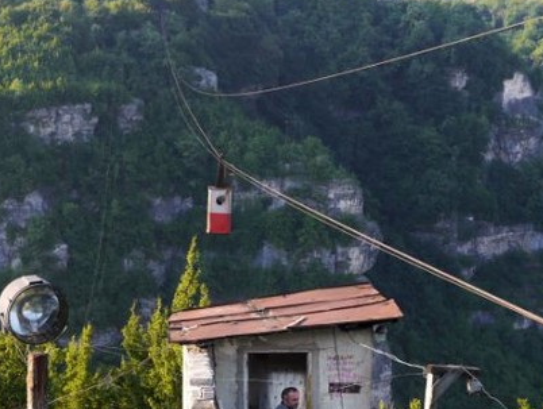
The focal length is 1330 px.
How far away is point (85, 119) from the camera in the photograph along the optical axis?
235 feet

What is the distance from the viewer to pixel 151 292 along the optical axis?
66852 millimetres

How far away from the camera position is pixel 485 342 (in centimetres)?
7273

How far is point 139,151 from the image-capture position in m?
71.7

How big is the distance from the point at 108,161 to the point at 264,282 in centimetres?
1047

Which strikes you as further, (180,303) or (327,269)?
(327,269)

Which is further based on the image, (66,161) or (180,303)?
(66,161)

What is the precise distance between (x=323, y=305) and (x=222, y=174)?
13.0 feet

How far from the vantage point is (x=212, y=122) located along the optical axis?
7606cm

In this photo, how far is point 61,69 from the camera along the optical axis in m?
74.3

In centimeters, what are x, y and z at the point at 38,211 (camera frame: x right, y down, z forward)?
(-1166, 36, 6712)

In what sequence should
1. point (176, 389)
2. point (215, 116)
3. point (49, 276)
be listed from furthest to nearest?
point (215, 116) → point (49, 276) → point (176, 389)

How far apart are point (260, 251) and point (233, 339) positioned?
185 ft

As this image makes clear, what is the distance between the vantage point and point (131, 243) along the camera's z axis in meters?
68.0

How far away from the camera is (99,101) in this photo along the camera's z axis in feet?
238

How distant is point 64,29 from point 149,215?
14365 millimetres

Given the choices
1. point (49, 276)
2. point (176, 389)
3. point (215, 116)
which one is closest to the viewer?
point (176, 389)

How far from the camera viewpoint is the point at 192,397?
12745 mm

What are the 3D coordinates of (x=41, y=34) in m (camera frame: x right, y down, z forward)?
(-13.06, -9.63, 76.78)

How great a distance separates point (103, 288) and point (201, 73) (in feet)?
58.3

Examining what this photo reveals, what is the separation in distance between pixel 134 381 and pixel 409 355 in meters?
50.1

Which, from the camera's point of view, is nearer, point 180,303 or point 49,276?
point 180,303

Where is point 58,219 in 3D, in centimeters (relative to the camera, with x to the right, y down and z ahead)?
(-1062, 76, 6687)
